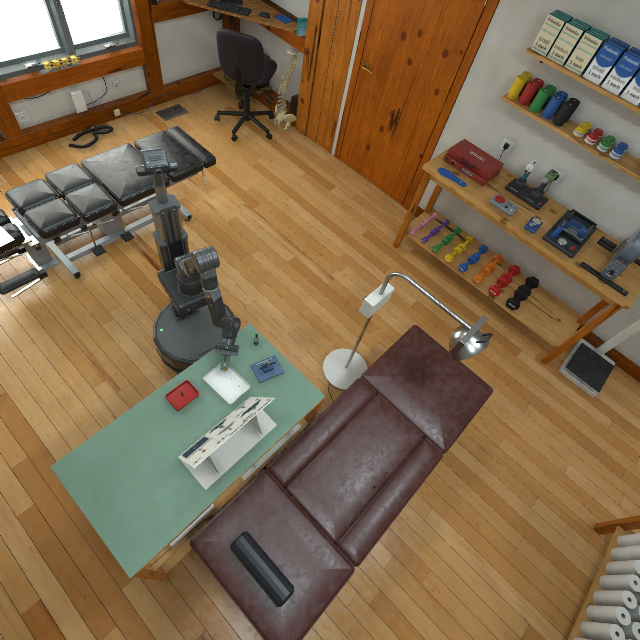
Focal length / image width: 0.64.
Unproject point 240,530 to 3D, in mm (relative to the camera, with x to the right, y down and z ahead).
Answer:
(-360, 953, 1892)

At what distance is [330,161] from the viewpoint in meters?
4.45

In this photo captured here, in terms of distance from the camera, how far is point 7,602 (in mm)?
2112

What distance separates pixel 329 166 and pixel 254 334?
2776 millimetres

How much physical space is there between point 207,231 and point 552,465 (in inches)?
128.78

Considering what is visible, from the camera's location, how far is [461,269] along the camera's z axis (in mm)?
3537

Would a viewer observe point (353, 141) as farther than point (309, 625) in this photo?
Yes

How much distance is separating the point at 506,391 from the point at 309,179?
106.63 inches

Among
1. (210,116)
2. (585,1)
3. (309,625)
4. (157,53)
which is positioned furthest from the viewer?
(210,116)

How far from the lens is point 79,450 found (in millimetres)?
1808

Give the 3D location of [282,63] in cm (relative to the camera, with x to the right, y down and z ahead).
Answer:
(-40.1, -274.6, 447.1)

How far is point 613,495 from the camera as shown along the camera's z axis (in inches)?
115.16

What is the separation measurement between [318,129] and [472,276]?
2.31 metres

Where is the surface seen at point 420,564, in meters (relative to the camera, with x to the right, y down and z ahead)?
(0.601, 1.463, 2.500)

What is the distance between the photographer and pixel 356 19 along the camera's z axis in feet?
11.38

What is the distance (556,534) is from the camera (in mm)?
2719

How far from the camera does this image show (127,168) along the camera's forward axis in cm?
313.5

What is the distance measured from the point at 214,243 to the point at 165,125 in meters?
1.71

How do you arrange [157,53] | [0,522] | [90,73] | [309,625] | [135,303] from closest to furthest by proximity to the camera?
[309,625] < [0,522] < [135,303] < [90,73] < [157,53]

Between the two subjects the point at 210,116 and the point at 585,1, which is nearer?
the point at 585,1

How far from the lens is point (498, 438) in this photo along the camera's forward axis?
3022mm

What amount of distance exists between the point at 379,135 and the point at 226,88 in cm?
213.2
